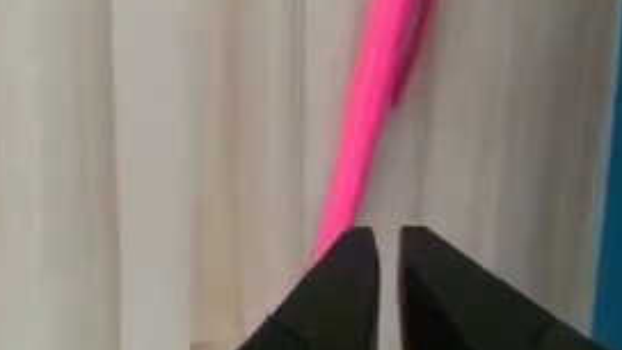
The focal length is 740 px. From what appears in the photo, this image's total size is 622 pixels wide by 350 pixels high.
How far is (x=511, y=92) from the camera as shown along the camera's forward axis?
21.0 centimetres

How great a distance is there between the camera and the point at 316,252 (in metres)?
0.22

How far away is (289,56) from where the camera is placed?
21.3 centimetres

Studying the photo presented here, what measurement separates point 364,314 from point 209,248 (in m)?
0.16

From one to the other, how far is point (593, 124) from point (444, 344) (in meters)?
0.15

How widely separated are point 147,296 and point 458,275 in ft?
0.54

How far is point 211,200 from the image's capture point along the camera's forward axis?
0.739 feet

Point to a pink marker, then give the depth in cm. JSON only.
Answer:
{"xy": [373, 83], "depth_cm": 20.6}

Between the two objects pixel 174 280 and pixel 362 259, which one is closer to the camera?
pixel 362 259

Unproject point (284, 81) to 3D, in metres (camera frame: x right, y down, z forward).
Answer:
(-0.008, -0.027, 0.215)

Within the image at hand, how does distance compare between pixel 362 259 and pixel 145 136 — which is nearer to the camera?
pixel 362 259

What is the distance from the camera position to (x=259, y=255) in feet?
0.75

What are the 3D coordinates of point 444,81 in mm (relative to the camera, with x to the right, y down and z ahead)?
(38, -27, 211)

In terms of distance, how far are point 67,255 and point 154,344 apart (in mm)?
39

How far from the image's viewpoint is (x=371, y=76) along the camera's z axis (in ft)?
0.67

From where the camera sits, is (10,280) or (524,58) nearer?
(524,58)

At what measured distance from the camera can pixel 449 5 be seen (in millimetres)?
206

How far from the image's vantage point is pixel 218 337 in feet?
0.77
